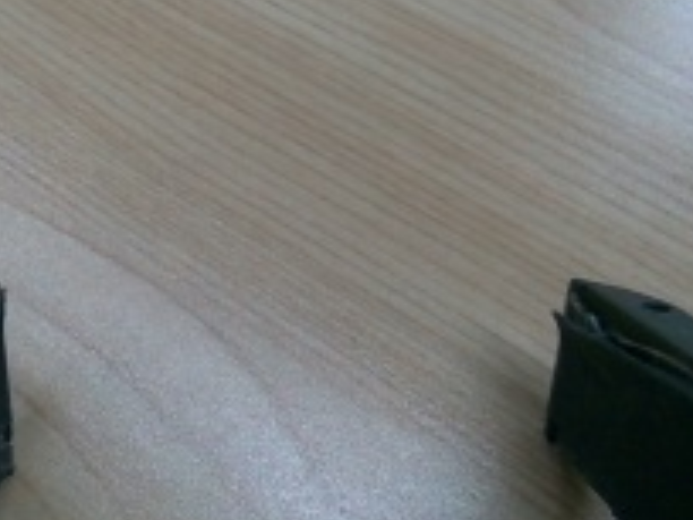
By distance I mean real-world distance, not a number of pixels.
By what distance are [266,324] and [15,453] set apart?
0.133ft

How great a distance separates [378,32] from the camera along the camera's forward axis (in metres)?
0.14

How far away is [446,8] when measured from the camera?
14.9 cm

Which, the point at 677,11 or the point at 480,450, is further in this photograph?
the point at 677,11

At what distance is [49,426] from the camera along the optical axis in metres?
0.10

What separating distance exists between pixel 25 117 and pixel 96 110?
1.3cm

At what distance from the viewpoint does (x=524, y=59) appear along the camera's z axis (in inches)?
5.70

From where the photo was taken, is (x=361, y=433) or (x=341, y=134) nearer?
(x=361, y=433)

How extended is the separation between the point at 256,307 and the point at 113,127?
42mm

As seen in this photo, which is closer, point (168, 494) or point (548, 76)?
point (168, 494)

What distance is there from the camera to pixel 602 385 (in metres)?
0.09

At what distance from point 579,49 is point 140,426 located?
0.347ft

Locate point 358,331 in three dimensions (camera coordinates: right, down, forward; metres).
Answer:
(0.001, 0.011, 0.113)

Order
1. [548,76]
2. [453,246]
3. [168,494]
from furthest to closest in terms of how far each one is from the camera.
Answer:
[548,76] → [453,246] → [168,494]

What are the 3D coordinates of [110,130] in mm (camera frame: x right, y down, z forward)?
(-41, -22, 124)

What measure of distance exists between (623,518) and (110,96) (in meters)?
0.10

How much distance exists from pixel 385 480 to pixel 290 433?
1.4 centimetres

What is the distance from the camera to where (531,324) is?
0.12 meters

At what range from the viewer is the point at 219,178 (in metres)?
0.12

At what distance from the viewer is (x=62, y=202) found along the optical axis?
11.6cm

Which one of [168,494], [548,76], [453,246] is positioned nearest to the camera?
[168,494]

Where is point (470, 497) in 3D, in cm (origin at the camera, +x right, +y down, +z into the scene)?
(1.6, 3.2, 10.3)

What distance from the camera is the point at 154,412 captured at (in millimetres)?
102
